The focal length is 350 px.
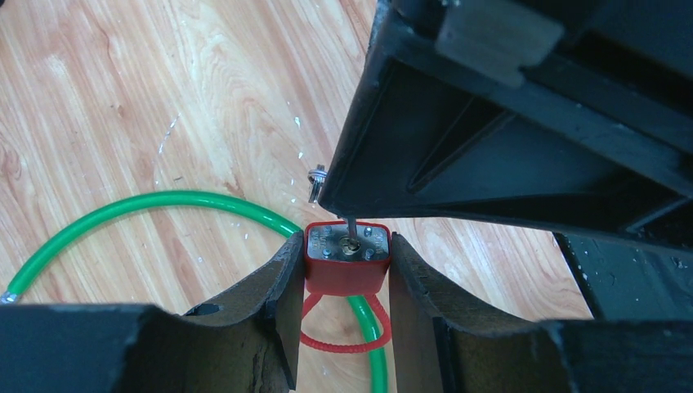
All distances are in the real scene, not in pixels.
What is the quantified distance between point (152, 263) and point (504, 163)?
0.28 metres

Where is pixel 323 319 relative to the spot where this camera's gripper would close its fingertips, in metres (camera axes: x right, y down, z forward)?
(-0.021, 0.073, 0.117)

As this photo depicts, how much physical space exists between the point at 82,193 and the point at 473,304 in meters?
0.31

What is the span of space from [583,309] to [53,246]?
401 mm

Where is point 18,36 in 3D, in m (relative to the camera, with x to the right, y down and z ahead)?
(-0.268, -0.131, 0.282)

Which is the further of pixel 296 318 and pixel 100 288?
pixel 100 288

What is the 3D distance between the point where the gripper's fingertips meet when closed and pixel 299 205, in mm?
127

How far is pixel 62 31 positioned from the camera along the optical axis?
0.921 ft

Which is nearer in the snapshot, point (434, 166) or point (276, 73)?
point (434, 166)

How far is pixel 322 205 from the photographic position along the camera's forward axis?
118mm

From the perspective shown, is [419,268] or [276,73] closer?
[419,268]

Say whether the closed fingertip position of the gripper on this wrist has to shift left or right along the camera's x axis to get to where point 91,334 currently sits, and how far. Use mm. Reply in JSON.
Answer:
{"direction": "left", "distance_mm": 23}

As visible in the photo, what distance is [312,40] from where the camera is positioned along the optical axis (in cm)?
27.3

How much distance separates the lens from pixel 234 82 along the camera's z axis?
274 millimetres

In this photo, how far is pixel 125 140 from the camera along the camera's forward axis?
0.28 m

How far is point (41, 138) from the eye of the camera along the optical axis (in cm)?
27.8

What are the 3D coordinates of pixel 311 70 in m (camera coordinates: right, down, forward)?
(-0.032, -0.100, 0.273)

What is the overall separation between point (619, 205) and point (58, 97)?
366 millimetres

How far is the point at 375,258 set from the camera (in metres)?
0.13

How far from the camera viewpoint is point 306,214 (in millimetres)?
269

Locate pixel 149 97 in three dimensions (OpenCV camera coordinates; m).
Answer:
(-0.161, -0.080, 0.276)

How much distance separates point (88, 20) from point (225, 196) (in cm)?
18.4

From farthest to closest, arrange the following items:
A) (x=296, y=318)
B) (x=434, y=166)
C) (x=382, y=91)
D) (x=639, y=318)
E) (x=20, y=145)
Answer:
(x=20, y=145), (x=639, y=318), (x=296, y=318), (x=434, y=166), (x=382, y=91)

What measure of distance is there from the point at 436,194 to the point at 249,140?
209mm

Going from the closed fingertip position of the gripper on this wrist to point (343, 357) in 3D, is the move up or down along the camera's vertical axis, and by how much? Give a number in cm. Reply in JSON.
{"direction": "down", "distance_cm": 10.1}

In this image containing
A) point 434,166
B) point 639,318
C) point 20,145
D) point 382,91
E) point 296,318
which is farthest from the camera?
point 20,145

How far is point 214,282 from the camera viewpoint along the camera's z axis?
0.886ft
